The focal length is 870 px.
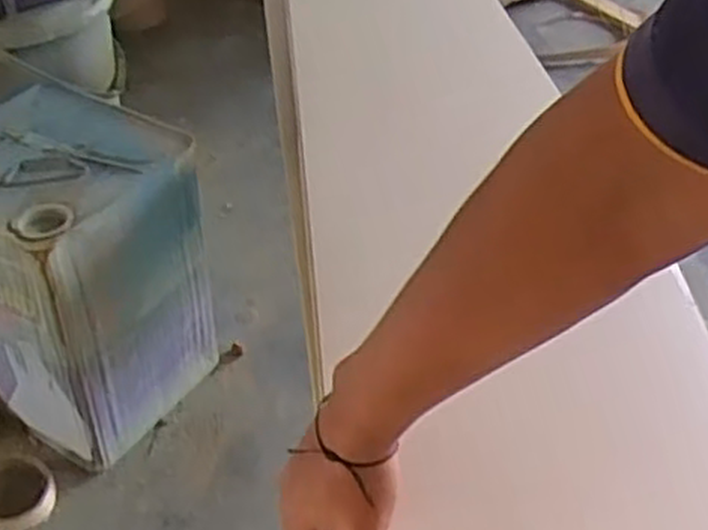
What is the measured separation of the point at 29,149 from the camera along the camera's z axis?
0.941m

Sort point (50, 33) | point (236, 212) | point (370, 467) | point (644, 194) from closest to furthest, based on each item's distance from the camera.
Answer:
point (644, 194) < point (370, 467) < point (50, 33) < point (236, 212)

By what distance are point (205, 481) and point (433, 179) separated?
0.691 metres

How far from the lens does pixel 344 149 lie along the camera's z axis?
137.5cm

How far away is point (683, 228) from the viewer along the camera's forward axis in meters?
0.354

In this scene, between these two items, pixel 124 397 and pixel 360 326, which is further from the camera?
pixel 360 326

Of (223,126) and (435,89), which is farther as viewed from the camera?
(223,126)

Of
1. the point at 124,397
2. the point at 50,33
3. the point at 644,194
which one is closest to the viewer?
the point at 644,194

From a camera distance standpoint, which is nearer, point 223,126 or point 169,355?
point 169,355

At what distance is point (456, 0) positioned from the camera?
1316mm

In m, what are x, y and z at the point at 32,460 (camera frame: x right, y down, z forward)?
(-0.378, 0.229, 1.019)

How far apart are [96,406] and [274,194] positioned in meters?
0.608

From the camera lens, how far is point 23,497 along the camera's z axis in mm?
981

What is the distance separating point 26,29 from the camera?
115.0 cm

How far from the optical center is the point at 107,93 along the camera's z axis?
1300 mm

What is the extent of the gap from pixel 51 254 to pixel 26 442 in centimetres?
34.5

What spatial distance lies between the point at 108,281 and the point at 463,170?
75.1 cm

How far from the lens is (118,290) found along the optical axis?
36.39 inches

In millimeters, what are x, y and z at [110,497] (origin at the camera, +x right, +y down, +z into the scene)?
(-283, 271, 1010)

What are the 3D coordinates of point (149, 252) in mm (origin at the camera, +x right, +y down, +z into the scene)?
(-224, -13, 952)

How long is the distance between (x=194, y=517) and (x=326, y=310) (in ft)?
2.075

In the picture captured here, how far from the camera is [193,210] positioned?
3.269ft

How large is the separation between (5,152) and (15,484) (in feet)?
1.236
